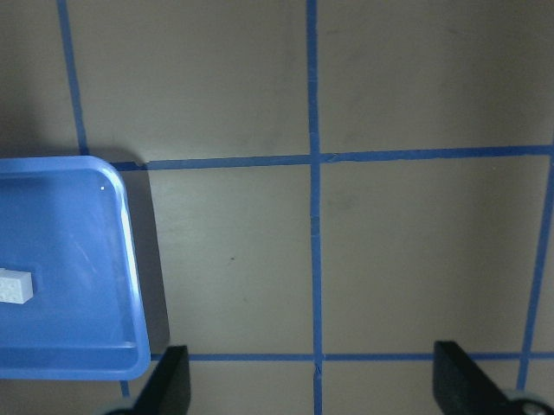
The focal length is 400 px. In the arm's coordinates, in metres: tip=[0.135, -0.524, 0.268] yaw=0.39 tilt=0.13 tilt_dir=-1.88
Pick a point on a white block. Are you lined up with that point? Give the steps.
White block: pixel (16, 283)
Spot straight below the gripper: (312, 207)
Gap right in the picture: about -0.335 m
Gap up in the picture: about -0.081 m
Picture right, in the arm's axes = (cos(yaw), sin(yaw)) = (cos(0.39), sin(0.39)) = (0.925, 0.380)
Picture up, in the arm's axes = (-sin(yaw), cos(yaw)) = (-0.380, 0.925)
Move = gap right * picture right + gap up * picture up = -0.335 * (0.925, 0.380) + (-0.081) * (-0.380, 0.925) = (-0.279, -0.202) m
Target = tip + move = (0.135, -0.524) + (-0.279, -0.202) = (-0.144, -0.726) m
Length of the move = sqrt((-0.279)^2 + (-0.202)^2) = 0.344 m
Lined up (within 0.02 m)? 0.344 >= 0.02, so no
